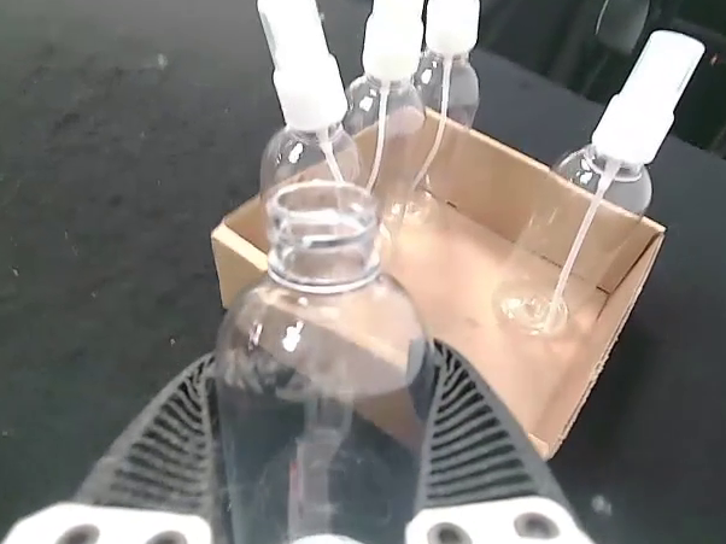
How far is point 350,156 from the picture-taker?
207 mm

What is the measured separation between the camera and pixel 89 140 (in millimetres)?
305

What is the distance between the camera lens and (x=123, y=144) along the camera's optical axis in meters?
0.307

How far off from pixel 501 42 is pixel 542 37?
0.226ft

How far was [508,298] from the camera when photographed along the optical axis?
0.274 meters

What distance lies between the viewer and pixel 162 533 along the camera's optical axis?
0.244ft

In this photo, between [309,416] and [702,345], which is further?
[702,345]

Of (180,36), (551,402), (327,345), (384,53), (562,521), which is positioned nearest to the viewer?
(562,521)

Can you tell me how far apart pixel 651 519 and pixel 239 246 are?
0.197m

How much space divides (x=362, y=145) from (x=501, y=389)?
0.405ft

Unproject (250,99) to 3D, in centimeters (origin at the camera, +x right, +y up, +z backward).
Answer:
(-7.2, 11.0, -34.5)

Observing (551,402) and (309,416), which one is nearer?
(309,416)

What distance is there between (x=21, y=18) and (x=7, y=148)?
13.4 cm

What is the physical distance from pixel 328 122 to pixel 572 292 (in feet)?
0.472

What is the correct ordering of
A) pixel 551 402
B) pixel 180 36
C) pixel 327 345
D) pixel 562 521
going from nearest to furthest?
pixel 562 521 → pixel 327 345 → pixel 551 402 → pixel 180 36

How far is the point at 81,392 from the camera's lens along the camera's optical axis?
22.3cm

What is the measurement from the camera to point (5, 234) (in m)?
0.263

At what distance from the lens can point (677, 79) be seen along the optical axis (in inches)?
7.32

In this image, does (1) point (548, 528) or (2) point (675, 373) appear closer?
(1) point (548, 528)

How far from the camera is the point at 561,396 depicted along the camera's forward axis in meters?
0.232

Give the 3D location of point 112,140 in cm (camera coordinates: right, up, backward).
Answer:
(-14.3, 7.5, -30.8)

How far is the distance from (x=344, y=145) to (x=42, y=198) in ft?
0.577

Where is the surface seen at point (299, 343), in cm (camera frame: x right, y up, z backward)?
(-1.2, -1.4, -10.4)
